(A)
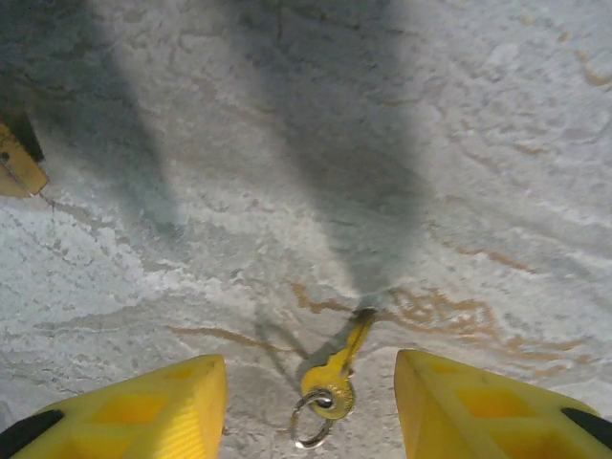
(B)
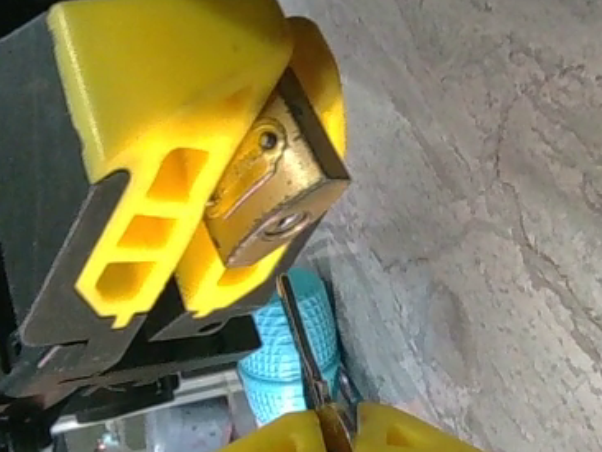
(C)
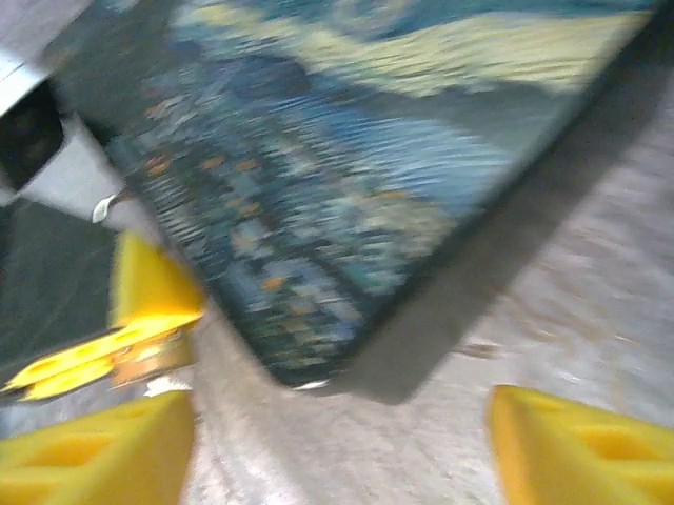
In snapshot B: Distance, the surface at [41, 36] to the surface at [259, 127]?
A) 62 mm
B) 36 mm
B
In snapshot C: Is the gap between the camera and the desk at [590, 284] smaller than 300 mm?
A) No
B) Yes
B
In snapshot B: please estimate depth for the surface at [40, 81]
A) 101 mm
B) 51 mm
A
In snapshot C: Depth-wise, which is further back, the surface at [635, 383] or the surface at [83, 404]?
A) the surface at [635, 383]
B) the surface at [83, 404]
B
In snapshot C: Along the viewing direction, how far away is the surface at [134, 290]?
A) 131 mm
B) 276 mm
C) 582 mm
A
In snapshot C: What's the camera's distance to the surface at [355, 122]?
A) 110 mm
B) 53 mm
A
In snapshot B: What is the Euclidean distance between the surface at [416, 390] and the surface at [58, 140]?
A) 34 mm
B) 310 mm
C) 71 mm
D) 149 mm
D
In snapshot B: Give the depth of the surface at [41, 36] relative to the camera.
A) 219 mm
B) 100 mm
B
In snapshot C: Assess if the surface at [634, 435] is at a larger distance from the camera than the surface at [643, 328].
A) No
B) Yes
A
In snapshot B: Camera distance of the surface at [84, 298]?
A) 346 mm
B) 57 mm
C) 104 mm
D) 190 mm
C
